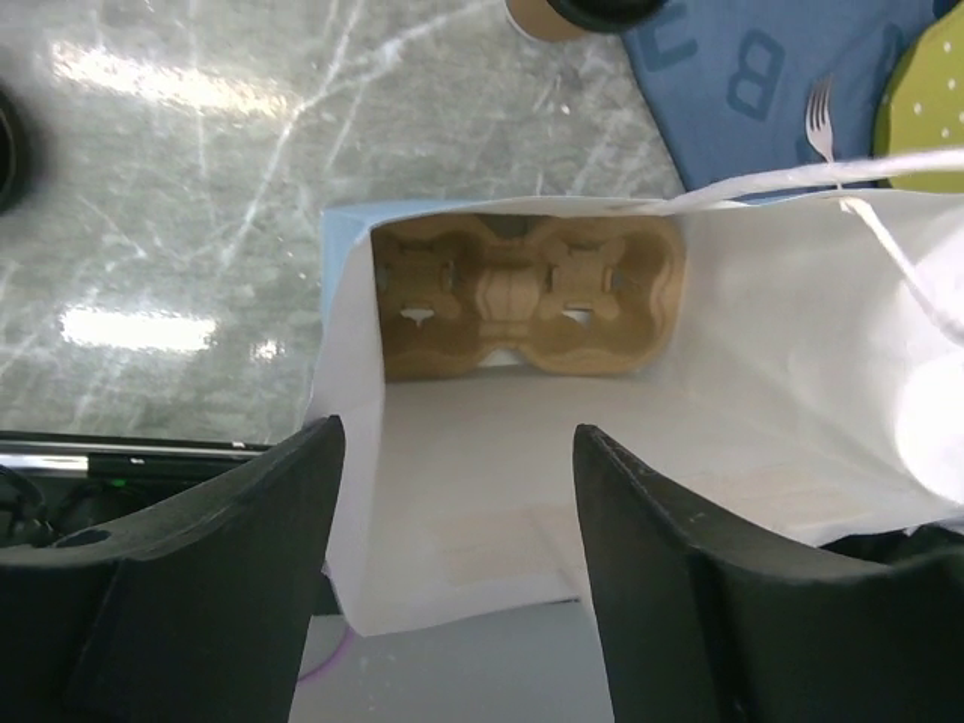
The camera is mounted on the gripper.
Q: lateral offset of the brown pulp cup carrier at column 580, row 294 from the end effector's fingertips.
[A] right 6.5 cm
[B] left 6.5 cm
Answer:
A
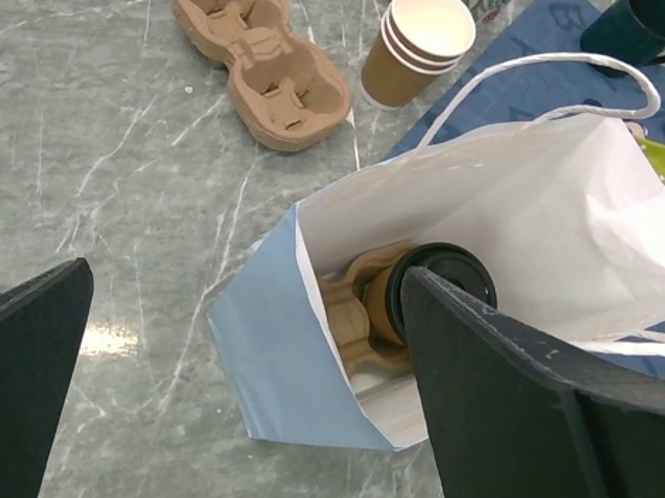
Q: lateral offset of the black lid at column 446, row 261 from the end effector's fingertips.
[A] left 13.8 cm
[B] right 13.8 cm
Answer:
B
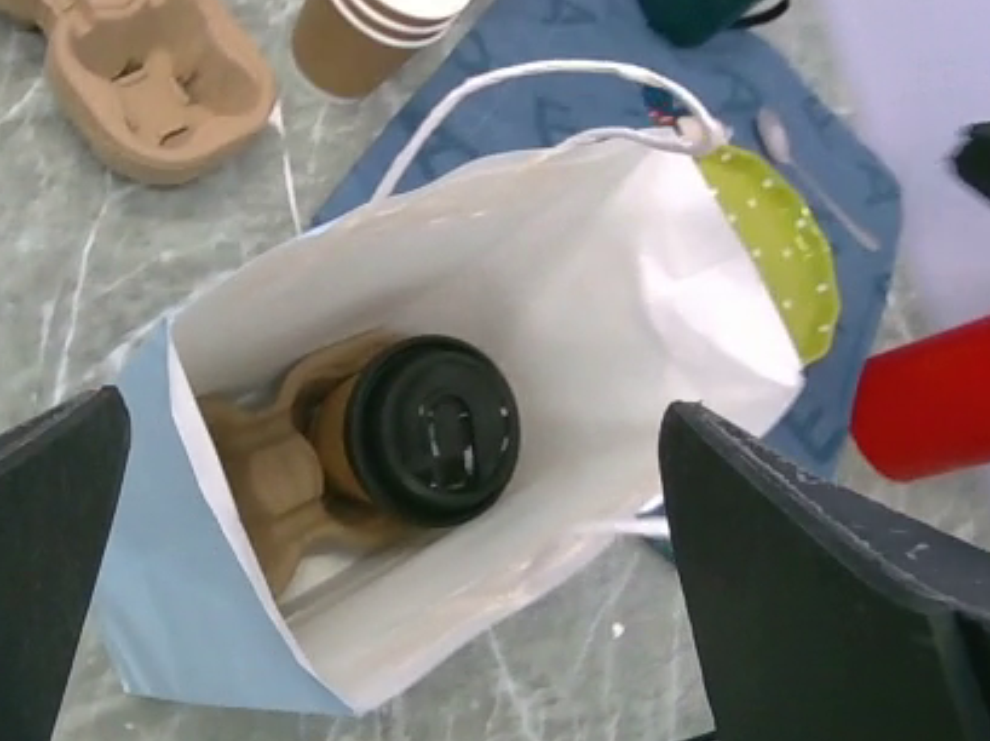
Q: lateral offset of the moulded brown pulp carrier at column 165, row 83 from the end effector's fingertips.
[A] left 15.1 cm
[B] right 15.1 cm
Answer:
A
